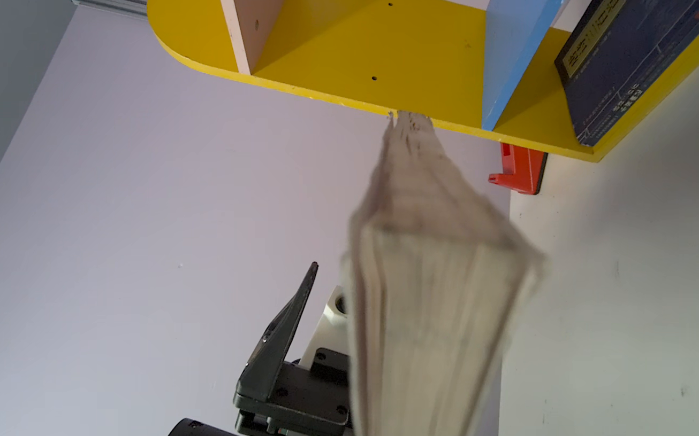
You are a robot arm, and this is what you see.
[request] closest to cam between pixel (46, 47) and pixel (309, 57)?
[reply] pixel (309, 57)
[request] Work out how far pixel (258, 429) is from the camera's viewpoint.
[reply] 24.3 cm
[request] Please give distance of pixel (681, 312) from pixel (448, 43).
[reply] 36.1 cm
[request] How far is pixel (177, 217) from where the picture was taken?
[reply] 70.8 cm
